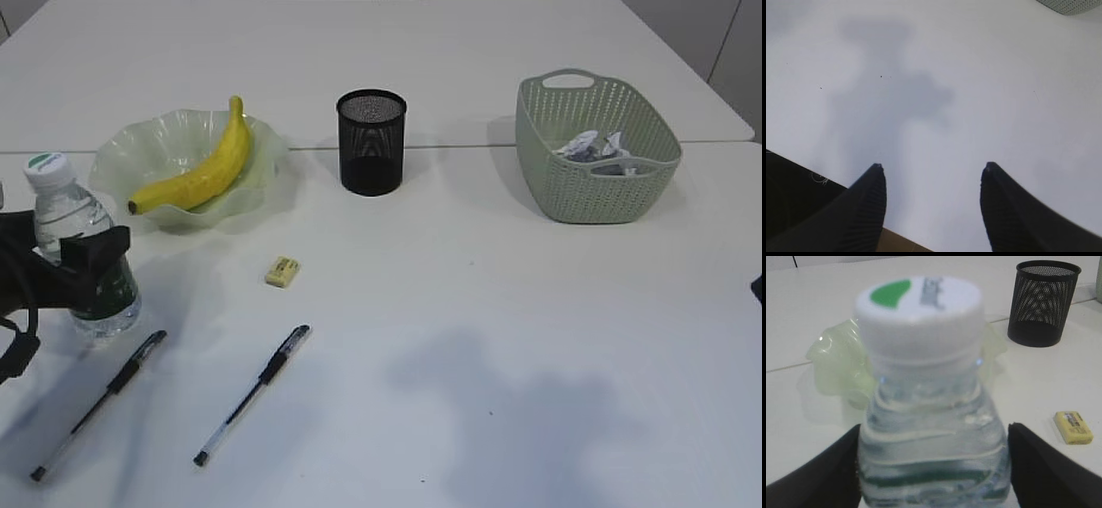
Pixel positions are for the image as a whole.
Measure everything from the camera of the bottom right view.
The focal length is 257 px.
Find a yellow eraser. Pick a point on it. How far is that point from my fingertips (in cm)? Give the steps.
Where the fingertips would meet: pixel (939, 441), depth ≈ 12.0 cm
Yellow eraser: pixel (1073, 427), depth ≈ 24.0 cm
Ahead = object depth - fingertip depth = 24.0 - 12.0 = 12.0 cm
Right of the fingertips ≈ 12.6 cm
Down from the fingertips ≈ 1.8 cm
Straight-line distance = √(ahead² + right² + down²) = √(12.0² + 12.6² + 1.8²) = 17.5 cm
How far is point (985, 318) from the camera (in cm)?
47.5
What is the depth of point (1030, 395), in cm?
29.6
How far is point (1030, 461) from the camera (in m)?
0.094
